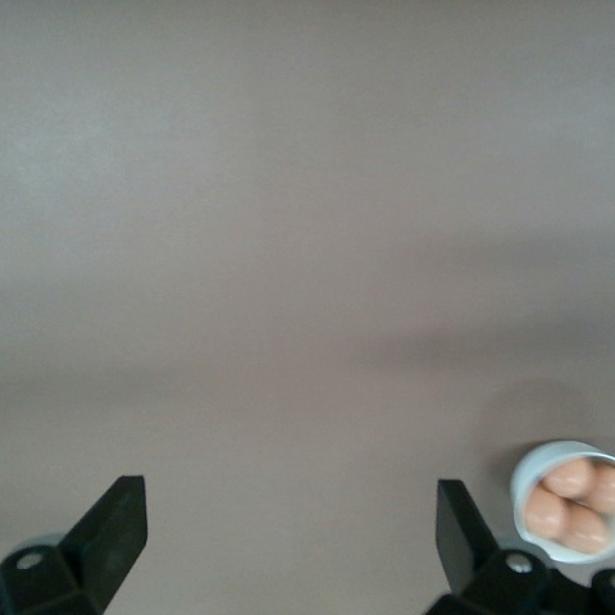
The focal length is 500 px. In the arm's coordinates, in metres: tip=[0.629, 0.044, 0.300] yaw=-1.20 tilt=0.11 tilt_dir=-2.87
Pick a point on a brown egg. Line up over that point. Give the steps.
Brown egg: at (546, 509)
Spot straight below the gripper: (316, 303)
Offset right in the picture ≈ 0.209 m
Offset up in the picture ≈ -0.189 m
Picture right, in the arm's axes = (cos(yaw), sin(yaw)) = (cos(-1.20), sin(-1.20)) = (0.362, -0.932)
Picture up, in the arm's axes = (-sin(yaw), cos(yaw)) = (0.932, 0.362)
Move = offset right × picture right + offset up × picture up = 0.209 × (0.362, -0.932) + (-0.189) × (0.932, 0.362) = (-0.100, -0.263) m
Goal = tip + move = (0.629, 0.044) + (-0.100, -0.263) = (0.529, -0.219) m
Distance to move = √((-0.100)² + (-0.263)²) = 0.281 m
Lined up before moving (within 0.02 m)? 0.281 ≥ 0.02, so no
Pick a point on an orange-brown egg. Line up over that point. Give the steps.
Orange-brown egg: at (588, 532)
Spot straight below the gripper: (316, 303)
Offset right in the picture ≈ 0.247 m
Offset up in the picture ≈ -0.211 m
Picture right, in the arm's axes = (cos(yaw), sin(yaw)) = (cos(-1.20), sin(-1.20)) = (0.362, -0.932)
Picture up, in the arm's axes = (-sin(yaw), cos(yaw)) = (0.932, 0.362)
Move = offset right × picture right + offset up × picture up = 0.247 × (0.362, -0.932) + (-0.211) × (0.932, 0.362) = (-0.107, -0.307) m
Goal = tip + move = (0.629, 0.044) + (-0.107, -0.307) = (0.522, -0.263) m
Distance to move = √((-0.107)² + (-0.307)²) = 0.325 m
Lined up before moving (within 0.02 m)? 0.325 ≥ 0.02, so no
